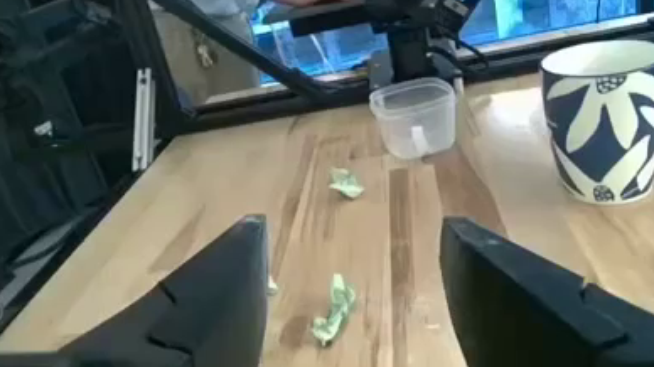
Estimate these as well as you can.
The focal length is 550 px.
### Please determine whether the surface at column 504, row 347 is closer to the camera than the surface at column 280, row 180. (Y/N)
Y

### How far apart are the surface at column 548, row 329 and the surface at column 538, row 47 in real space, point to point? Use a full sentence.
The Euclidean distance from the surface at column 548, row 329 to the surface at column 538, row 47 measures 70.1 cm.

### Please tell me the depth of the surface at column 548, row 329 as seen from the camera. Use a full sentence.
The surface at column 548, row 329 has a depth from the camera of 7.0 cm.

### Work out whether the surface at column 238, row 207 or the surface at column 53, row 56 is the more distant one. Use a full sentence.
As for the surface at column 238, row 207 and the surface at column 53, row 56, the farther away is the surface at column 53, row 56.

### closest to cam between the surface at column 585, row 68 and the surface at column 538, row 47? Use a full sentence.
In the comparison between the surface at column 585, row 68 and the surface at column 538, row 47, the closer to the camera is the surface at column 585, row 68.

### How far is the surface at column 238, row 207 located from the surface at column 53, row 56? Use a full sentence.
distance from the surface at column 238, row 207 to the surface at column 53, row 56 is roughly 35.1 cm

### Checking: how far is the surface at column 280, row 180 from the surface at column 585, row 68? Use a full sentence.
The surface at column 280, row 180 and the surface at column 585, row 68 sit about 30.1 cm from each other.

